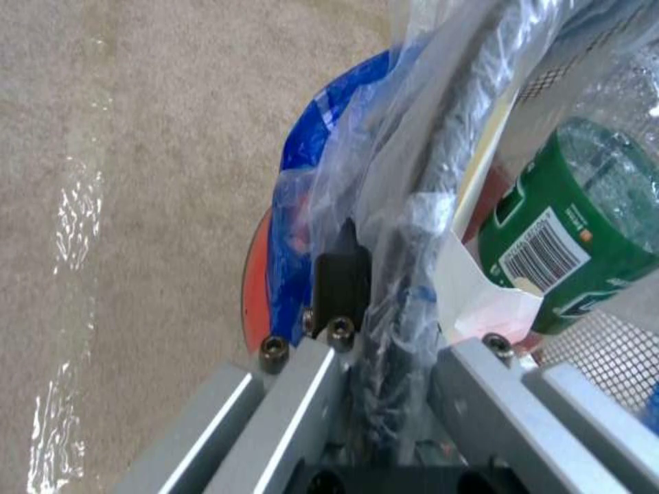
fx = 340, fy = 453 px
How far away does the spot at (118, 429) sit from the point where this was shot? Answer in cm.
35.1cm
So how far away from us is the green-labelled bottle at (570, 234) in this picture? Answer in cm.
12.6cm
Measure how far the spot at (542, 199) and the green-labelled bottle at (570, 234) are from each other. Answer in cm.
1.4cm
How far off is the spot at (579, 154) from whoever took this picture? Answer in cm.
12.5cm
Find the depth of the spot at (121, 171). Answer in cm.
43.0cm
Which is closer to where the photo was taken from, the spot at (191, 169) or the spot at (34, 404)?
The spot at (34, 404)
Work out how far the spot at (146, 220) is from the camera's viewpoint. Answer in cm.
42.6cm
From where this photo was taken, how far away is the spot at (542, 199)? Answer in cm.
13.1cm
